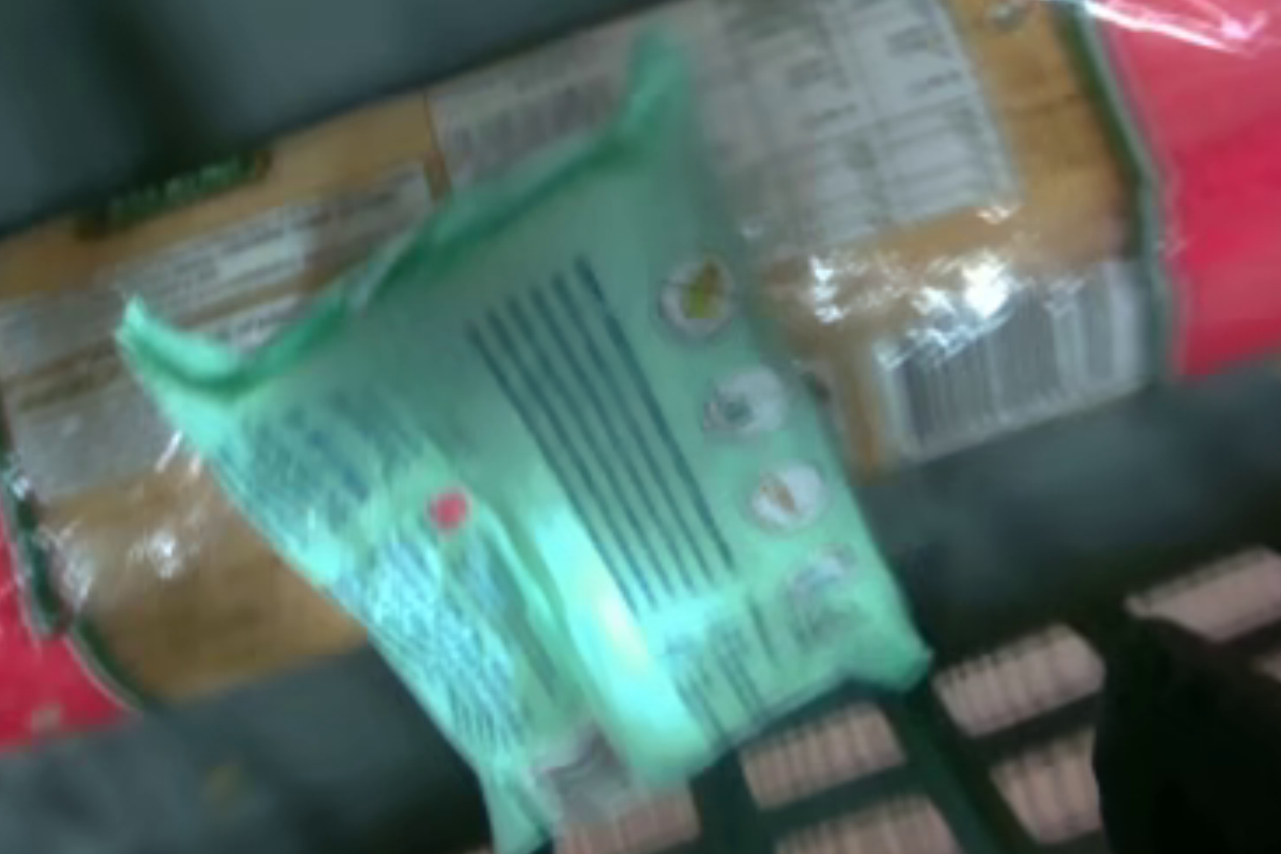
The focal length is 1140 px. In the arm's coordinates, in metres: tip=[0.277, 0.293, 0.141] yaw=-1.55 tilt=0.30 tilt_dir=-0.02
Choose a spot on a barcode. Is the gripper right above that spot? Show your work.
Barcode: pixel (981, 379)
Going straight down, the gripper lands at: (472, 463)
Offset right in the picture: about 0.083 m
Offset up in the picture: about 0.004 m
Picture right, in the arm's axes = (cos(yaw), sin(yaw)) = (cos(-1.55), sin(-1.55)) = (0.021, -1.000)
Picture up, in the arm's axes = (-sin(yaw), cos(yaw)) = (1.000, 0.021)
Move = offset right * picture right + offset up * picture up = 0.083 * (0.021, -1.000) + 0.004 * (1.000, 0.021) = (0.006, -0.083) m
Target = tip + move = (0.277, 0.293) + (0.006, -0.083) = (0.283, 0.210) m
Distance to move = sqrt(0.006^2 + (-0.083)^2) = 0.083 m
Lined up (within 0.02 m)? 0.083 >= 0.02, so no
